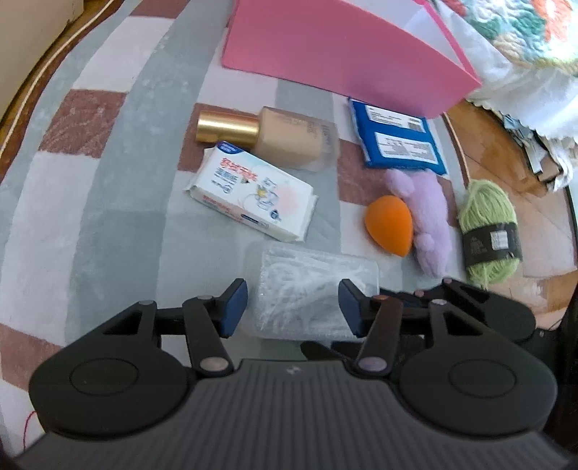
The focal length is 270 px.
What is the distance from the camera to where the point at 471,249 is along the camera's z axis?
0.245 metres

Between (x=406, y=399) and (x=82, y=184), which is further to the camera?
(x=82, y=184)

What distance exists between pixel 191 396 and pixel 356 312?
0.073m

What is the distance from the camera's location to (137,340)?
0.064m

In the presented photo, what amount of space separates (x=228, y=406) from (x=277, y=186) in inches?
5.71

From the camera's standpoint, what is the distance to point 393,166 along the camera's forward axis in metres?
0.248

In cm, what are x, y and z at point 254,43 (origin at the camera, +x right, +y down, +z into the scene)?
(-3.2, -15.4, 19.4)

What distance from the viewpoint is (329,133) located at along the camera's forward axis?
0.194 metres

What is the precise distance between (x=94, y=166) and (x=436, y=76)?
1.058 ft

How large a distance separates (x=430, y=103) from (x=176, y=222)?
0.298 metres

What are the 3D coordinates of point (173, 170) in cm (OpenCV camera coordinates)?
(-8.2, -3.6, 17.3)

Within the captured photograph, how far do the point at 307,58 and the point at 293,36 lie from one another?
3.0 centimetres

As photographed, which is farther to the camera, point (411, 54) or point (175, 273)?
point (411, 54)

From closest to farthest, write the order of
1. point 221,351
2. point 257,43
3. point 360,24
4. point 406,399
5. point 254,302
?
point 406,399 → point 221,351 → point 254,302 → point 360,24 → point 257,43

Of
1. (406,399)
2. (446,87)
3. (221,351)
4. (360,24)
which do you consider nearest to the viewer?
(406,399)

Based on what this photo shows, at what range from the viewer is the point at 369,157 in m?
0.232

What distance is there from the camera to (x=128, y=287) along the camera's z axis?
0.456ft

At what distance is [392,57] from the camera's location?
207mm

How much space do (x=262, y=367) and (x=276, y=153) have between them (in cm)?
15.4

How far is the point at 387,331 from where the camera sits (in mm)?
74

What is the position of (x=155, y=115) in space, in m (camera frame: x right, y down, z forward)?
(-0.106, -0.083, 0.179)

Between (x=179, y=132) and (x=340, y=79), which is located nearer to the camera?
(x=179, y=132)

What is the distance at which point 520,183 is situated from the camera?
1.568ft
